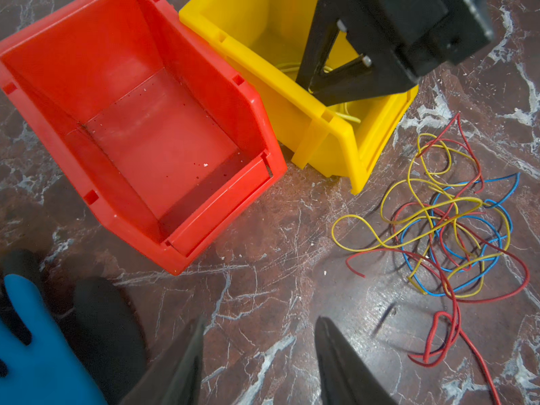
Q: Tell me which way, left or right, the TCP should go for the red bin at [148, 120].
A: left
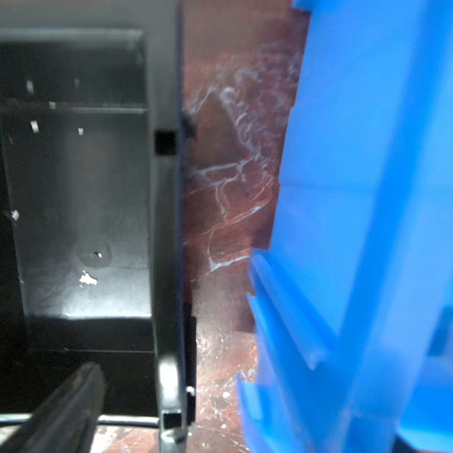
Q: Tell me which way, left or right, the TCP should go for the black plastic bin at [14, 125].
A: left
